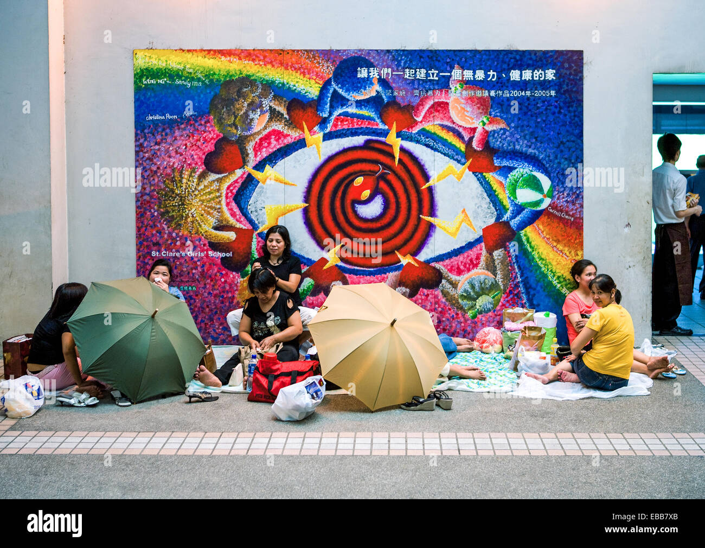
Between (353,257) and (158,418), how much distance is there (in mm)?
3143

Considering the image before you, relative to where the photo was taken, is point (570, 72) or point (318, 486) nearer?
point (318, 486)

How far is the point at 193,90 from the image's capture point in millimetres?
7742

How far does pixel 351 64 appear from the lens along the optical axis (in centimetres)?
770

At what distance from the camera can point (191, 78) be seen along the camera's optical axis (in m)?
7.73

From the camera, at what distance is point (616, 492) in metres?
4.10

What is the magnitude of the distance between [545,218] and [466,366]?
210cm

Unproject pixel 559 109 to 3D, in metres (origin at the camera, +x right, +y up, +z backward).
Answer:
(2.32, 1.84, -7.72)

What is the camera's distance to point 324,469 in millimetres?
4469

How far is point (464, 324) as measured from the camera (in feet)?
25.9

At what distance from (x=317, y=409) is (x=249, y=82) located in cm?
391

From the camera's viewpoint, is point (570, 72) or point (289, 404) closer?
point (289, 404)

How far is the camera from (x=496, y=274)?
7.84 meters

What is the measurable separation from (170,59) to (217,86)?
1.98ft

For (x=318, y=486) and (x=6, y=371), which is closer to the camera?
(x=318, y=486)

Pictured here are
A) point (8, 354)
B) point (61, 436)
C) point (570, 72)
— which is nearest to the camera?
point (61, 436)

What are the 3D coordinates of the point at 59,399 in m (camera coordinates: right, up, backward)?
(-2.45, -1.05, -5.80)

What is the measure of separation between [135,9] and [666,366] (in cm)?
674

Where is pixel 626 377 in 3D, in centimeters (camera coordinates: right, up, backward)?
(242, -91, -609)

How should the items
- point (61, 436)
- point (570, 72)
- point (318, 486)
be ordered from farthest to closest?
point (570, 72)
point (61, 436)
point (318, 486)

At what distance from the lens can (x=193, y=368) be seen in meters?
5.93

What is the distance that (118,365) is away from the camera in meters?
5.52

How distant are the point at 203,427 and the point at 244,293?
2732 mm
